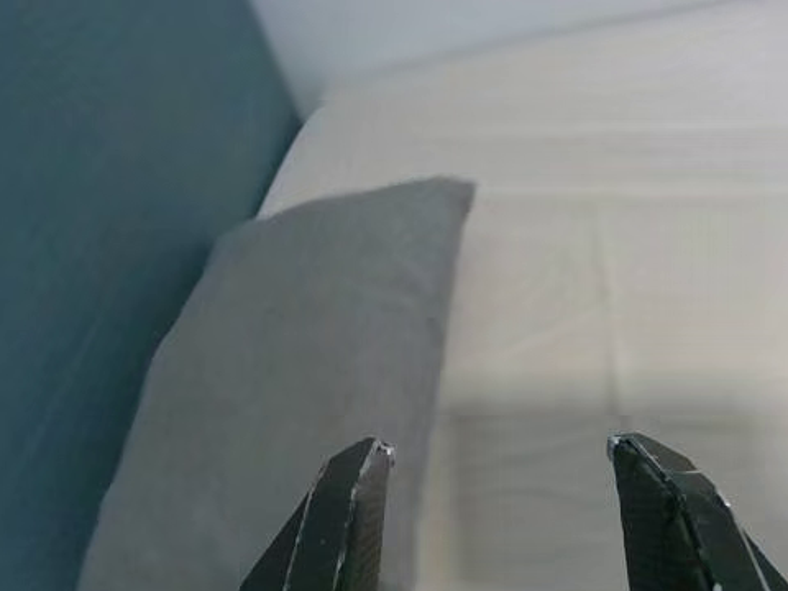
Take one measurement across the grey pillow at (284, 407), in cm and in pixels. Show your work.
Real size ≈ 20.7 cm
Endpoints: (144, 386), (430, 429)
Size in pixels = sqrt((430 - 144)^2 + (429 - 386)^2) = 289 px
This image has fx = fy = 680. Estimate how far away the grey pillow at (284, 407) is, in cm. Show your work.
Distance = focal length * real size / size in pixels = 680 * 20.7 / 289 = 48.7 cm
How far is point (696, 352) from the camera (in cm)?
49.6
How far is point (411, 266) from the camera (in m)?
0.513
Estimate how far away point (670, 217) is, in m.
0.596
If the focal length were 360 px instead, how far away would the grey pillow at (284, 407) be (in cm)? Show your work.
Distance = focal length * real size / size in pixels = 360 * 20.7 / 289 = 25.8 cm
